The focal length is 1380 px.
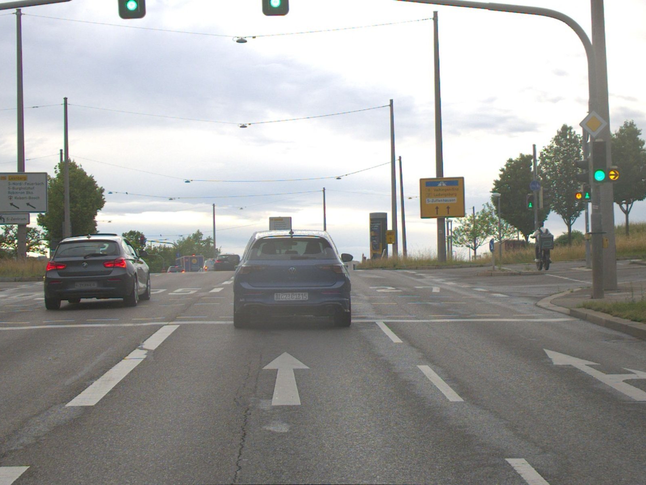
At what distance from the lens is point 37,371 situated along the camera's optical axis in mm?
15023

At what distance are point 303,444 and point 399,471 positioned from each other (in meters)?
1.24

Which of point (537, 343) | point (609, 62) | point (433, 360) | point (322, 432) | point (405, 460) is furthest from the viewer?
point (609, 62)

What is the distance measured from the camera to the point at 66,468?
870cm

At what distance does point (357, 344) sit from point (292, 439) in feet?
26.2

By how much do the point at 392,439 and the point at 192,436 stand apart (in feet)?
4.74

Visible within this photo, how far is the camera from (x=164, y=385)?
528 inches

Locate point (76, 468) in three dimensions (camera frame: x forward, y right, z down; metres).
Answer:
(8.69, -1.55, 1.41)

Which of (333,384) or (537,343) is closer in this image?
(333,384)

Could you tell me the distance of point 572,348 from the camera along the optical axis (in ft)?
56.3

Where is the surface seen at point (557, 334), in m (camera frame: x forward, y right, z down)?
(19.49, 3.30, 1.28)

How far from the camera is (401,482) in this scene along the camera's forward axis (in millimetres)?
8315

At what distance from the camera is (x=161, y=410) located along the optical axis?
11479 millimetres

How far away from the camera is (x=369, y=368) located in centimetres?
1484

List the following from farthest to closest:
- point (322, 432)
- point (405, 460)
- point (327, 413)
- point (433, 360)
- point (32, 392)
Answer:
point (433, 360)
point (32, 392)
point (327, 413)
point (322, 432)
point (405, 460)

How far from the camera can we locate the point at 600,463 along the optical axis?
8907mm

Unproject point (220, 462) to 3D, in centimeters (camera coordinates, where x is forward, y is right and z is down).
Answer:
(891, -66, 141)

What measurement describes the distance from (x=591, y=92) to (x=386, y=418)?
17.8 metres

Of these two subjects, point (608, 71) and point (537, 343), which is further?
point (608, 71)

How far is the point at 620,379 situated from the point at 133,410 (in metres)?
5.00

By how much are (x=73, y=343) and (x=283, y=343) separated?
284 cm

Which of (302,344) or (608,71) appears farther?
(608,71)

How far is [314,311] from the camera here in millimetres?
19318
